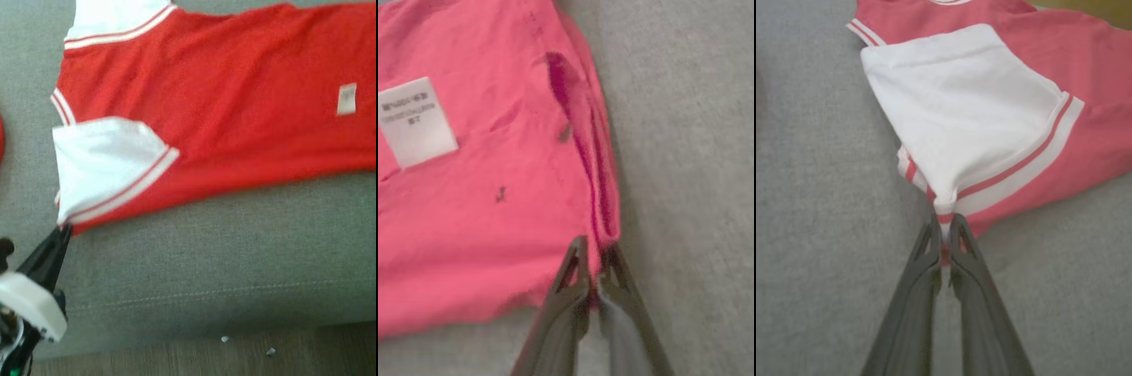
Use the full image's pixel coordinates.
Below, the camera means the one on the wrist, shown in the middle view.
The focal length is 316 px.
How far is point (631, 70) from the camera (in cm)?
15.2
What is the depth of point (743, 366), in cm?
9.9
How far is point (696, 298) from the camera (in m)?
0.108
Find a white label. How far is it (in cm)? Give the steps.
Position in the image: (412, 122)
Opposite edges: (384, 135), (442, 109)
Apparent size = √((442 − 384)² + (135 − 109)²) = 64 px
Actual size ≈ 2.8 cm
Distance from the camera = focal length × actual size ÷ apparent size = 316 × 2.8 ÷ 64 = 13.8 cm
